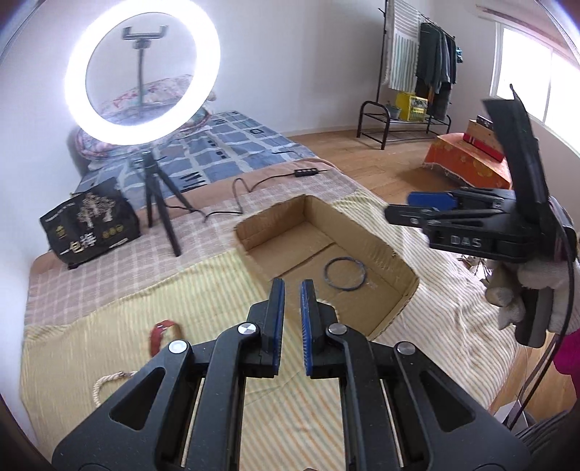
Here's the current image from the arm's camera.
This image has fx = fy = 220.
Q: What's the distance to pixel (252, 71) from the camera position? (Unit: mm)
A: About 1306 mm.
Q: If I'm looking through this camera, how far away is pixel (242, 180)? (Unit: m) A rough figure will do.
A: About 0.58 m.
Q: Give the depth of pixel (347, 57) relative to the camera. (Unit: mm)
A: About 1530 mm.
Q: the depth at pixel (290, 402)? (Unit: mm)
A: About 209 mm.
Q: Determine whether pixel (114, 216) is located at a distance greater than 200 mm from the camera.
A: Yes.
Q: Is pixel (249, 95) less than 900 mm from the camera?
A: No.
